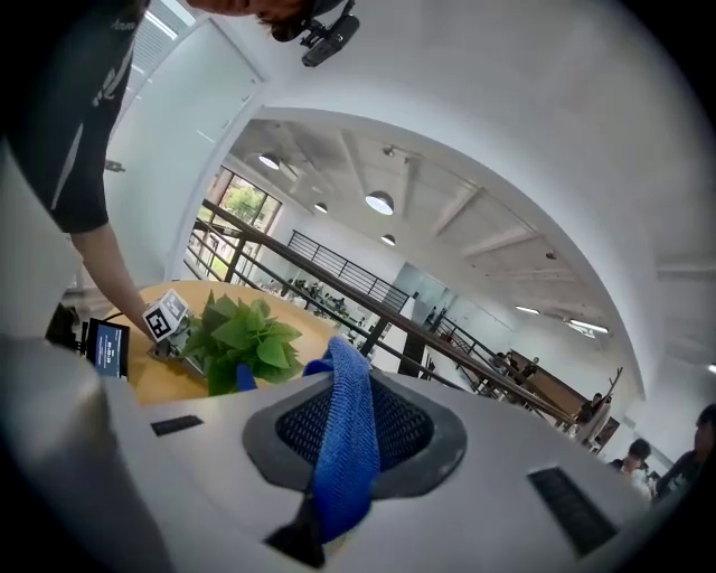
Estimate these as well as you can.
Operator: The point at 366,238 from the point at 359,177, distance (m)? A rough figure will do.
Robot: Approx. 2.3 m.
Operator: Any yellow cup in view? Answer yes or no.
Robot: No.
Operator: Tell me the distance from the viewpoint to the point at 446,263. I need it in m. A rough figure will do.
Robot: Approx. 5.3 m.
